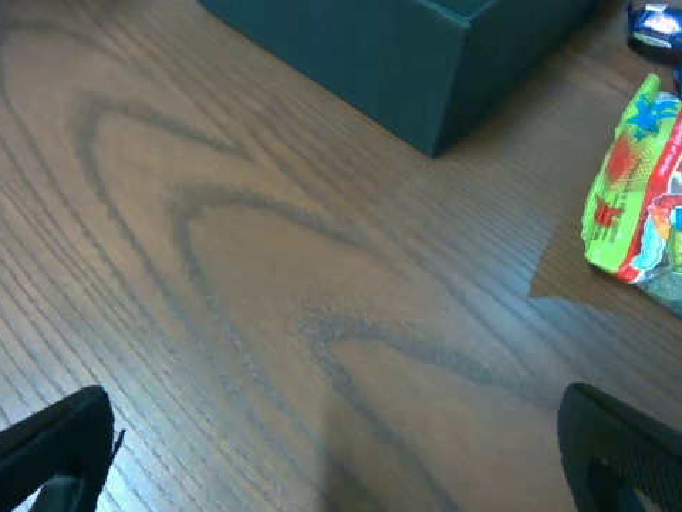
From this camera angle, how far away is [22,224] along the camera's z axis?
222 millimetres

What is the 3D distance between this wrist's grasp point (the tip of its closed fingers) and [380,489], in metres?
0.091

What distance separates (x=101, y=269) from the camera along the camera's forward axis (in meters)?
0.211

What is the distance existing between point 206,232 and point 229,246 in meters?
0.015

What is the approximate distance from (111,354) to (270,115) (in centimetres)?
15.3

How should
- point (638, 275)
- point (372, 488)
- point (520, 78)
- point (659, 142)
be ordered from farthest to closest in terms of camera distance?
1. point (520, 78)
2. point (659, 142)
3. point (638, 275)
4. point (372, 488)

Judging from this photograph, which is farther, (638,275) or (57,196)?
(57,196)

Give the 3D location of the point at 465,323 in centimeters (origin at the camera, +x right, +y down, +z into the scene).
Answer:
(5.4, 2.9, 20.3)

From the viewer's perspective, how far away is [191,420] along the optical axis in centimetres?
17.8

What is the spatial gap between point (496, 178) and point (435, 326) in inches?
3.67

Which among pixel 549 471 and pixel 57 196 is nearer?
pixel 549 471

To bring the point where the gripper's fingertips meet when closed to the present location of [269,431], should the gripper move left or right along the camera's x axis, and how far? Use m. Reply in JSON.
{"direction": "left", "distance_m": 0.025}

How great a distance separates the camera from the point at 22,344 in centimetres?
19.1

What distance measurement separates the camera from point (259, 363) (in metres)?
0.191

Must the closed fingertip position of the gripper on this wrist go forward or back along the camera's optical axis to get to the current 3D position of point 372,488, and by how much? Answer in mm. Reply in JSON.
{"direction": "forward", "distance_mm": 74}

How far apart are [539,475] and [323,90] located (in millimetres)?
225

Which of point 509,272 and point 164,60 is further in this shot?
point 164,60

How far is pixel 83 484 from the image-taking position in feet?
0.281

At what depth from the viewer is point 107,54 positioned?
0.944ft

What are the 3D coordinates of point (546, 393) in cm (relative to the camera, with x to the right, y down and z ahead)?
(8.3, 5.6, 18.9)

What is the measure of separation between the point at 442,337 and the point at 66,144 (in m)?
0.224

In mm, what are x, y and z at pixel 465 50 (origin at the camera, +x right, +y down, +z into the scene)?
(51, -84, 189)

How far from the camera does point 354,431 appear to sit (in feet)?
0.586

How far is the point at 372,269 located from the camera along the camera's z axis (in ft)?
0.706

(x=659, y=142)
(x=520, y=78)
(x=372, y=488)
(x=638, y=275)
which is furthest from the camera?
(x=520, y=78)

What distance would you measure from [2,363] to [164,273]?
0.243 ft

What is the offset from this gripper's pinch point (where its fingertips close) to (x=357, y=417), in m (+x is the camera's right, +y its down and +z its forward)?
(0.009, 0.029, 0.086)
